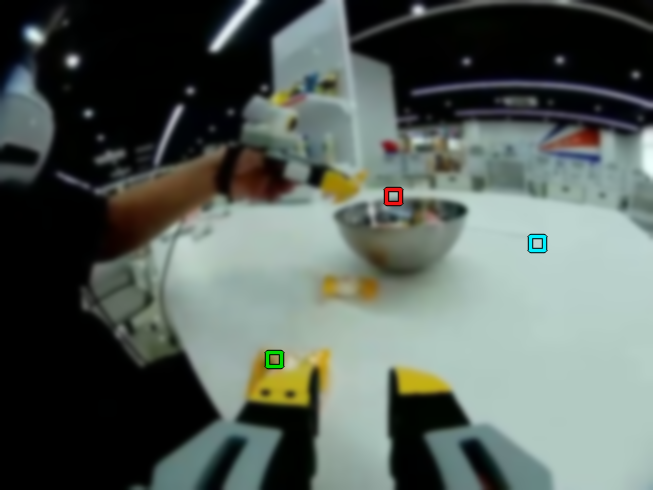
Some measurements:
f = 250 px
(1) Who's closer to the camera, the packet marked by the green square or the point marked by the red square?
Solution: the packet marked by the green square
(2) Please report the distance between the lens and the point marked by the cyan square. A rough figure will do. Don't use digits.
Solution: three hundred fifty-nine millimetres
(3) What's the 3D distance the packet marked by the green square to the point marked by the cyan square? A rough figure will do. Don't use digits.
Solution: five hundred one millimetres
